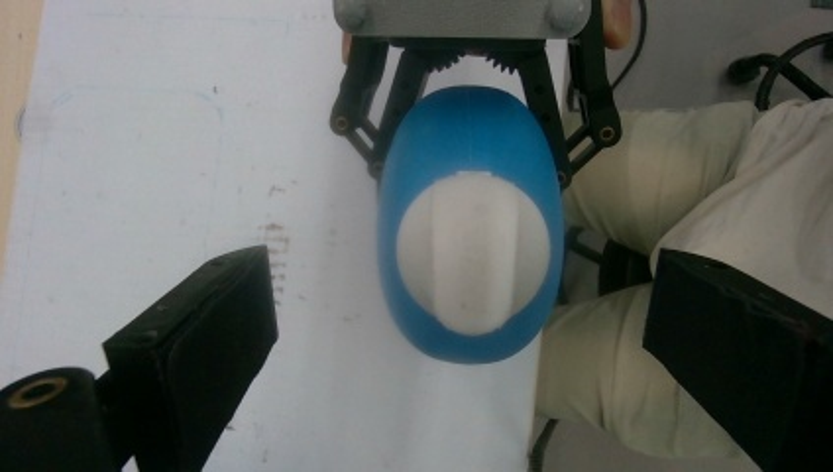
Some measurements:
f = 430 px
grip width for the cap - 3.7 cm
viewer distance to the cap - 9.7 cm
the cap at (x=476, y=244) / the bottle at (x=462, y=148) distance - 3.1 cm
